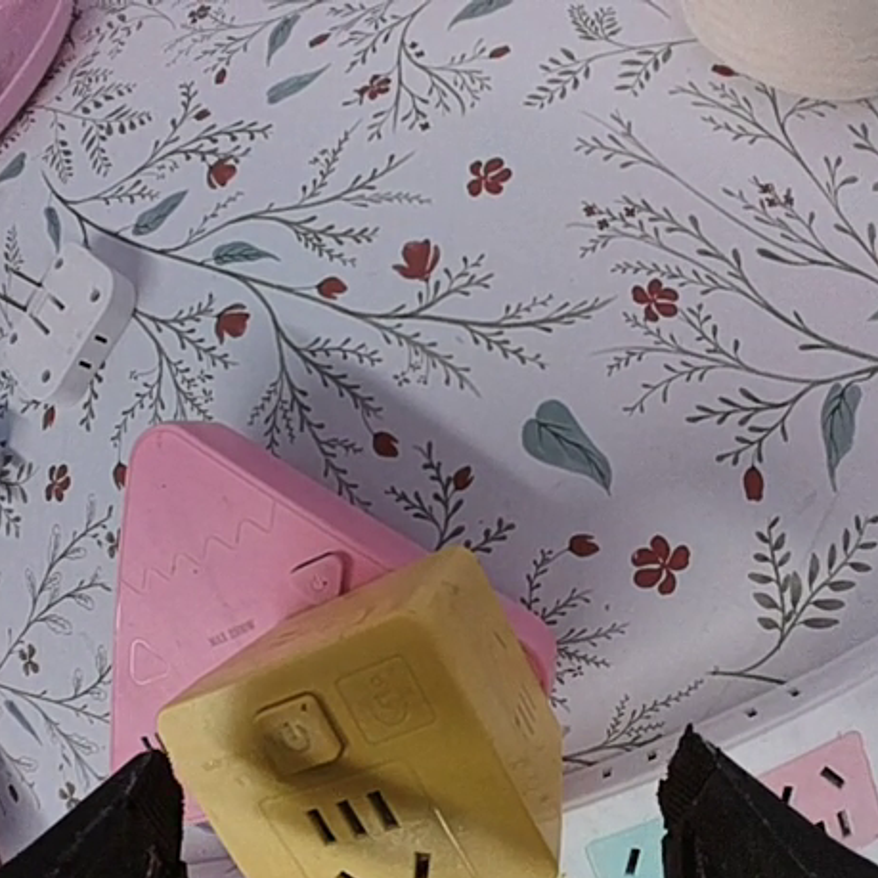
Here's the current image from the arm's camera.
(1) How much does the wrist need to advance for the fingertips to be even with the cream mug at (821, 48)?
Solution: Around 135 mm.
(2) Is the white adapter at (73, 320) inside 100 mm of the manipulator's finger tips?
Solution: No.
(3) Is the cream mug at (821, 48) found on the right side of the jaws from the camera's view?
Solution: Yes.
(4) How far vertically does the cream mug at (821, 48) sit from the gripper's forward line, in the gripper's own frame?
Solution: Up 141 mm.
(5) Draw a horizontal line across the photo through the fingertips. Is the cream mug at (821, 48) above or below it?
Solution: Above.
